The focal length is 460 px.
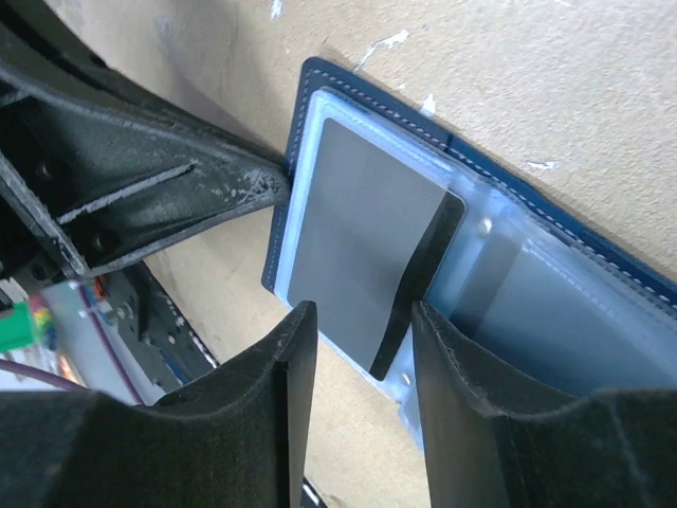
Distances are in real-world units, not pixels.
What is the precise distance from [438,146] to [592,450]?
10.4cm

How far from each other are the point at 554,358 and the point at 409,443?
0.298 feet

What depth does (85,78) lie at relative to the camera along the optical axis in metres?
0.161

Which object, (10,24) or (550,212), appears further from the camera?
(10,24)

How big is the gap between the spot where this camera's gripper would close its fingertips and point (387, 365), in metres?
0.031

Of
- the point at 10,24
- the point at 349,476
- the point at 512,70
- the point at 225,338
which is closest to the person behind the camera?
the point at 512,70

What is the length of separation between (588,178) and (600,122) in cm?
1.3

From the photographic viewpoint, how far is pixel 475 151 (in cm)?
12.2

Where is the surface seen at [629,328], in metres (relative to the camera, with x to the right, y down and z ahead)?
(0.068, 0.017, 0.103)

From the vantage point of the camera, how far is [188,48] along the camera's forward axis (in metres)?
0.208

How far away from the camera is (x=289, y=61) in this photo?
6.48 inches

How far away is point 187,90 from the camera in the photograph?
0.221 metres

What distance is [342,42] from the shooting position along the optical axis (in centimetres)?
14.4

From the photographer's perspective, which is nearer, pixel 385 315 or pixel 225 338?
pixel 385 315

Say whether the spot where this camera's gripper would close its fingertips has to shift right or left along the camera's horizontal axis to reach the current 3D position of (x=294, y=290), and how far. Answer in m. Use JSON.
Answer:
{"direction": "left", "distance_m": 0.026}

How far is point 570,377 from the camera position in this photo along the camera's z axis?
0.117 m

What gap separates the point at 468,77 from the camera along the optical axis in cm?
11.8

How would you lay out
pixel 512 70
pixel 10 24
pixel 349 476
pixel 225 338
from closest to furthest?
1. pixel 512 70
2. pixel 10 24
3. pixel 349 476
4. pixel 225 338

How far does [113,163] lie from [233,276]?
100 millimetres

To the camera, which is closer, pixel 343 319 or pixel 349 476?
pixel 343 319

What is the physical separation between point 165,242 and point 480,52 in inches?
4.97

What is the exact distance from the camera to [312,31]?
0.151 meters

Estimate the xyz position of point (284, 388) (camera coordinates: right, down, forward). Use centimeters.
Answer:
(-1.0, 2.6, 8.9)

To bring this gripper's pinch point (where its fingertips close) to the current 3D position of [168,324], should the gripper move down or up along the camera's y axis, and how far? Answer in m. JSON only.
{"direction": "down", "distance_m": 0.034}

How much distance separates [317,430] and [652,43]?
0.716 feet

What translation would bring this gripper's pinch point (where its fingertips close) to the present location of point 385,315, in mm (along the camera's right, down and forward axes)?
(8, 4, 10)

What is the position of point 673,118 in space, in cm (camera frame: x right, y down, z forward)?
(6.8, -2.8, 8.8)
